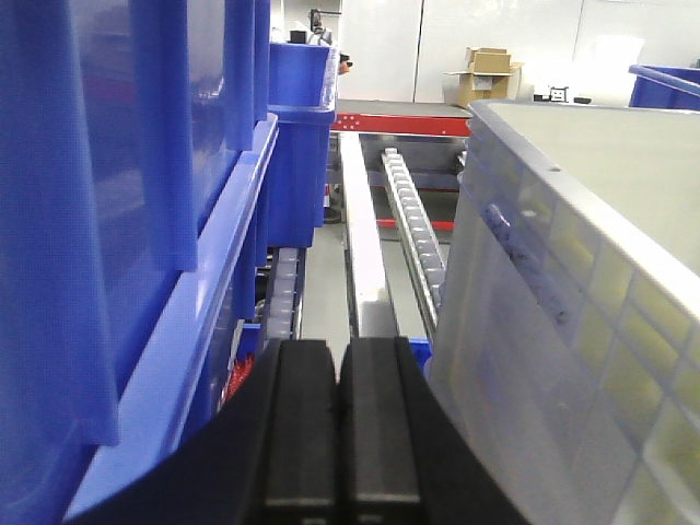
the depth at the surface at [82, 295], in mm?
~135 mm
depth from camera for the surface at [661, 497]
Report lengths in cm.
~15.4 cm
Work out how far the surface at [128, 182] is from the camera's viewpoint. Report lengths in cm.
~19.3 cm
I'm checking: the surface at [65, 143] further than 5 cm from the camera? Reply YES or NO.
YES
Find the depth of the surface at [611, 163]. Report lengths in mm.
~368 mm
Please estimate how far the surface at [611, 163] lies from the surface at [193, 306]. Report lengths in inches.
~11.6 in
